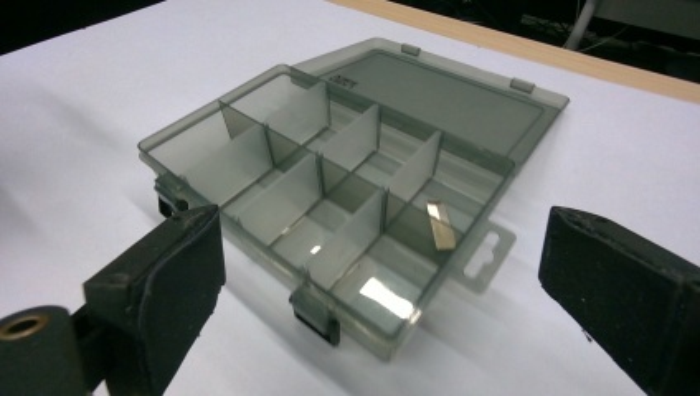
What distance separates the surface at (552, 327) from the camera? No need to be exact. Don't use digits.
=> eighteen centimetres
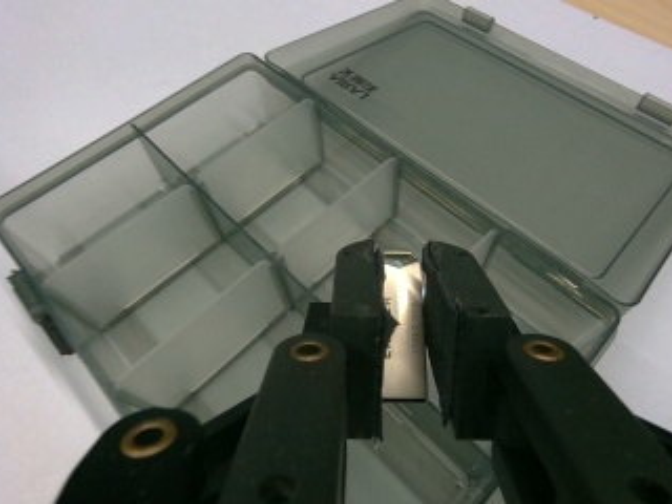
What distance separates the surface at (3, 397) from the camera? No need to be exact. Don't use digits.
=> eighteen centimetres
